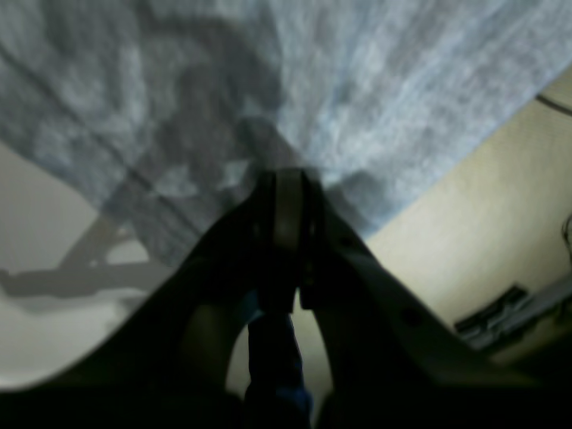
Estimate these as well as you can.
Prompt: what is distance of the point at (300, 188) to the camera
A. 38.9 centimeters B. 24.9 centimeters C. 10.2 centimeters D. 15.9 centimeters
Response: C.

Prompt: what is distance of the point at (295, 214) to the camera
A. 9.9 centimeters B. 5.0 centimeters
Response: A.

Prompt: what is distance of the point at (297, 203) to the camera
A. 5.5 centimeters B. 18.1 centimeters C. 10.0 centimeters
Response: C.

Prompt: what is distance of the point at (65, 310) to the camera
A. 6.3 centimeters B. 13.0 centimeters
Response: B.

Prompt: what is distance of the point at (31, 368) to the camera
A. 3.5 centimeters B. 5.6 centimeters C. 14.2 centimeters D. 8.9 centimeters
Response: C.

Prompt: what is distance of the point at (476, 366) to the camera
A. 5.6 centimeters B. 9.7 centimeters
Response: A.

